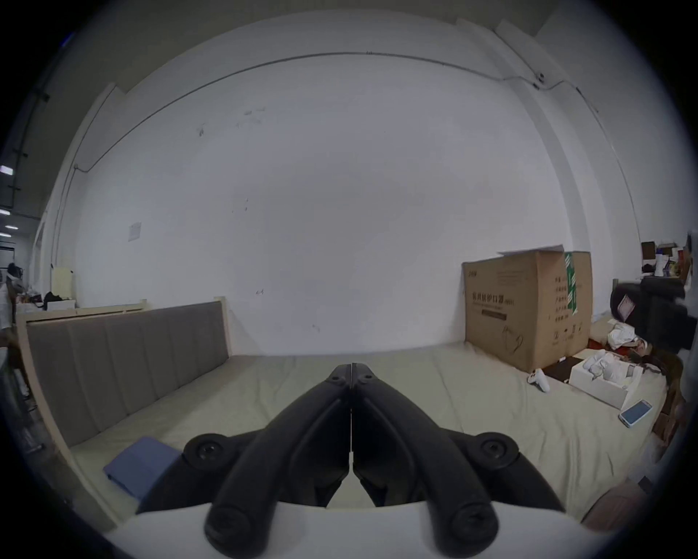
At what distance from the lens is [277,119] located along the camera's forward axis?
118.9 cm

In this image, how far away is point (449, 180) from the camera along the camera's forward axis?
1.19 meters

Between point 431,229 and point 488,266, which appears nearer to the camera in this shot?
point 488,266

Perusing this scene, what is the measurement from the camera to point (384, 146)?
1189 mm

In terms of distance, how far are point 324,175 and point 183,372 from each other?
52.20 inches

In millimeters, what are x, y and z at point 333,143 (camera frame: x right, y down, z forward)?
(-106, -913, 1188)

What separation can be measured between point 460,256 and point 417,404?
0.96 metres

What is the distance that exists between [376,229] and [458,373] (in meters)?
0.88

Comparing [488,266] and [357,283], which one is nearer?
[488,266]

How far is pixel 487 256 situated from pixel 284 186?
139.7 centimetres

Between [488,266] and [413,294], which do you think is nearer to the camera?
[488,266]

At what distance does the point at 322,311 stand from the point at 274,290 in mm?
314

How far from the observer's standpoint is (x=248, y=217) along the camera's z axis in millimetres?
1176

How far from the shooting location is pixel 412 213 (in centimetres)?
118.3

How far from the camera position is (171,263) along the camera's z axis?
1.17 meters

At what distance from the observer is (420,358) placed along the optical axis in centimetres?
96.4

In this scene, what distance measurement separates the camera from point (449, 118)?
1.19m

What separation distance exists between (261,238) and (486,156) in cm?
174.8

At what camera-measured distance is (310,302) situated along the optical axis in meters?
1.17

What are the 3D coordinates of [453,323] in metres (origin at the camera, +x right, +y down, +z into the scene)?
(0.653, 0.268, 1.172)

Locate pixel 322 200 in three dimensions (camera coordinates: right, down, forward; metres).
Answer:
(-0.164, -0.481, 1.181)
